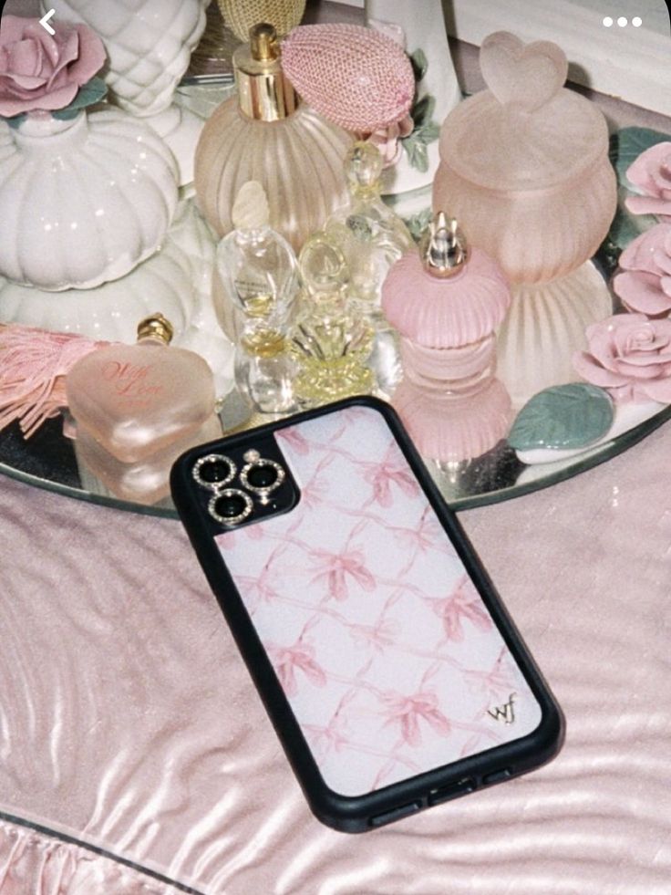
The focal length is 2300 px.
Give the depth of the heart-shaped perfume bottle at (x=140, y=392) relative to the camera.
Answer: About 0.886 m.
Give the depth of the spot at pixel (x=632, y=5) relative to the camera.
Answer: About 1.065 m.
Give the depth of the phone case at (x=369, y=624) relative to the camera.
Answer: About 0.817 m.
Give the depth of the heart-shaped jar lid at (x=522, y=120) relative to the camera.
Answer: About 0.900 m.
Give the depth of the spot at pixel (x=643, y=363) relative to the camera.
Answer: About 0.896 m.
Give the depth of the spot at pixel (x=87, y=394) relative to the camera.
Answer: About 0.890 m.
